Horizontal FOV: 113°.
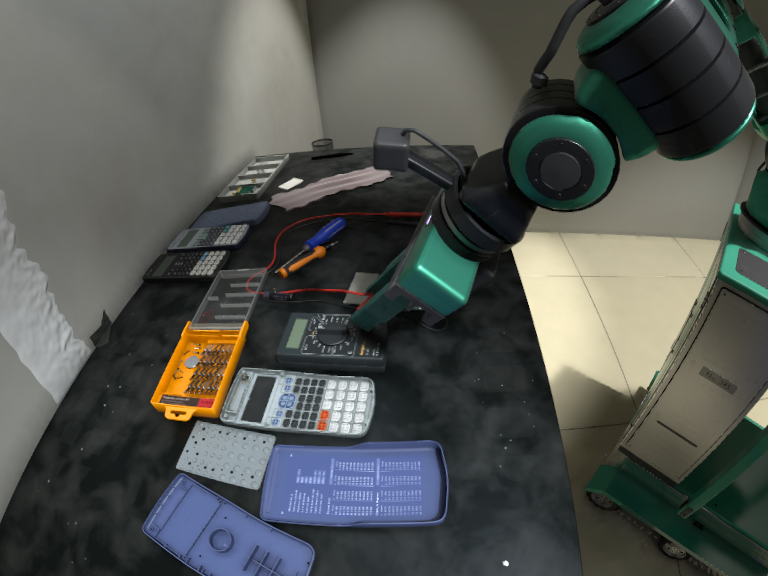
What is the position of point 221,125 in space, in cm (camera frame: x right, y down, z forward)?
(-39.4, -39.4, 83.2)

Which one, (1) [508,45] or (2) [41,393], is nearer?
(2) [41,393]

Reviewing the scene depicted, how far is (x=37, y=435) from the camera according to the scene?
33.4 cm

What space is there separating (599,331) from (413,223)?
1.161 m

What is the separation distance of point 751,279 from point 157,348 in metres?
0.908

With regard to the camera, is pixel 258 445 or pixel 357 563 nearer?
pixel 357 563

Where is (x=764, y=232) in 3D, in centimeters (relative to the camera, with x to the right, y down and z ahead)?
(70.9, -10.3, 47.4)

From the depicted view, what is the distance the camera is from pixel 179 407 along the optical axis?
0.367m

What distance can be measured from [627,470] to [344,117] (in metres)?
1.768

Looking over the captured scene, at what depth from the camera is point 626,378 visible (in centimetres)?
121.3

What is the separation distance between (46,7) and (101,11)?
119 millimetres

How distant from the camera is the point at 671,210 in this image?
1.799 m

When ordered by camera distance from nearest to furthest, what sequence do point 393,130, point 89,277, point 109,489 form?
1. point 393,130
2. point 109,489
3. point 89,277

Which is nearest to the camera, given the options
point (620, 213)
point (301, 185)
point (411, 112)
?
point (301, 185)

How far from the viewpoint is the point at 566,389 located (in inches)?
47.94

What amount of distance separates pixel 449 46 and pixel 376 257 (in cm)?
135.9

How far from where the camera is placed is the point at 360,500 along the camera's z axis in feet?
0.986

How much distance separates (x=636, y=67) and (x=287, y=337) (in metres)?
0.406

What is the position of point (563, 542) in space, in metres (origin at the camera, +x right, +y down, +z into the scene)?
(0.148, 0.210, 0.250)

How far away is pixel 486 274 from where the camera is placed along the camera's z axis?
1.011 feet

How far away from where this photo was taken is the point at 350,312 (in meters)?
0.493

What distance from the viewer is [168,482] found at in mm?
312

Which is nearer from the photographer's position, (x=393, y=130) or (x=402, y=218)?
(x=393, y=130)
